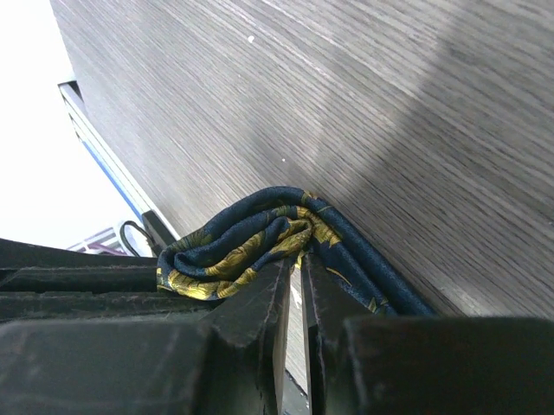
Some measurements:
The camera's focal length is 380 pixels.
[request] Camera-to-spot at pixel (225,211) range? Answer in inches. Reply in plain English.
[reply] The camera is separated from the spot at pixel (225,211) by 5.2 inches.
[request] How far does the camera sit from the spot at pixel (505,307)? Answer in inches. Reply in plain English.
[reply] From the look of it, the spot at pixel (505,307) is 3.7 inches from the camera.
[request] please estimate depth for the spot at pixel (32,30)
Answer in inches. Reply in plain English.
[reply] The photo places the spot at pixel (32,30) at a depth of 15.3 inches.
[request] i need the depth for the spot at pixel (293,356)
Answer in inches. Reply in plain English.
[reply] In camera coordinates, the spot at pixel (293,356) has a depth of 9.7 inches.
